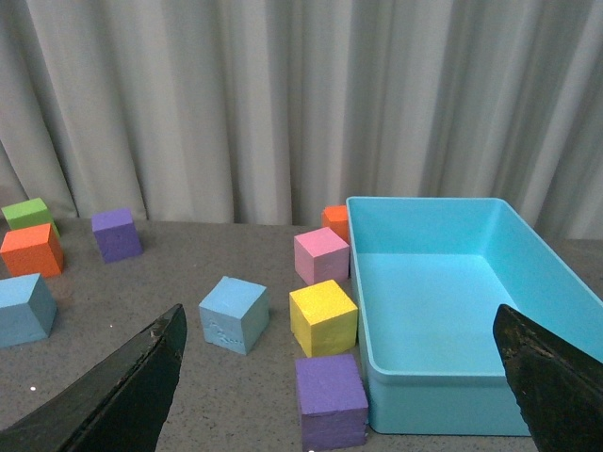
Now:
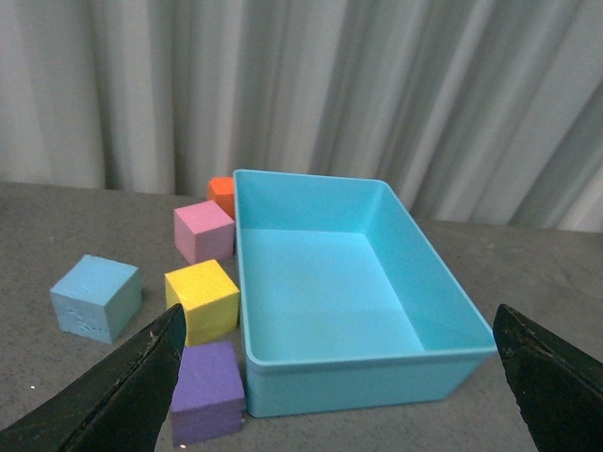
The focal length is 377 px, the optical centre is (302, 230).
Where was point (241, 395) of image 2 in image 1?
[365, 405]
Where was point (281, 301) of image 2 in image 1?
[398, 322]
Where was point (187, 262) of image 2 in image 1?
[307, 284]
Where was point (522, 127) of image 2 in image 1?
out of view
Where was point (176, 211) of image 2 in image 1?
[296, 238]
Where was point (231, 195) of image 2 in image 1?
[345, 221]
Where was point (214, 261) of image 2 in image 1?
[332, 281]
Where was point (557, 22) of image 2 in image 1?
out of view
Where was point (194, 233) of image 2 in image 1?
[313, 256]
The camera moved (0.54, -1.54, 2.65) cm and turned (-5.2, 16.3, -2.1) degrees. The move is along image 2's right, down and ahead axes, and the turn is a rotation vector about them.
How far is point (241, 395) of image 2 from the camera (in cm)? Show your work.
Match in image 1: (365, 405)
Lens distortion: small
Corrected for the turn = (365, 405) rotated by (5.2, -16.3, 2.1) degrees = (251, 364)
Disparity in y = 364 - 395 = -31 px
Pixels from centre = 364 - 230 = 134 px
Depth = (focal length * move down - pixels from centre * move ahead) / disparity = (377 * (-1.54) - 134 * 2.65) / (-31) = (-580.58 - 355.1) / (-31) = -935.68 / (-31) = 30.2 cm
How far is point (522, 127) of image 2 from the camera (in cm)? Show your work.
Match in image 1: out of view, so can't triangulate
Depth by eye ≈ 68.4 cm
